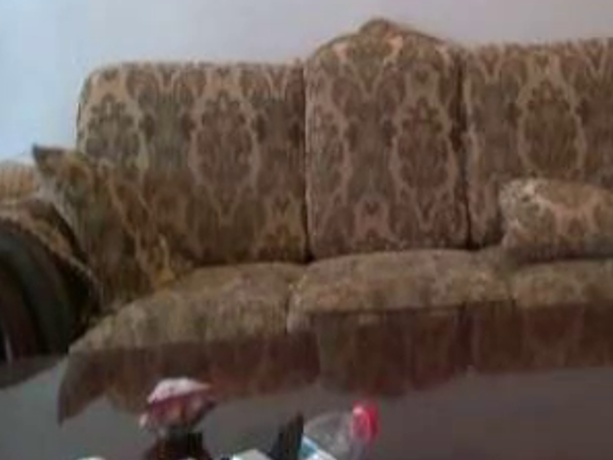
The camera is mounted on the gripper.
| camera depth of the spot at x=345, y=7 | 2482 mm. |
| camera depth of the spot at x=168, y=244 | 2256 mm. |
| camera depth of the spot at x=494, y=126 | 2171 mm. |
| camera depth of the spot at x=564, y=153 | 2120 mm. |
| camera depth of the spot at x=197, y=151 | 2288 mm. |
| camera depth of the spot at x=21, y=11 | 2601 mm. |
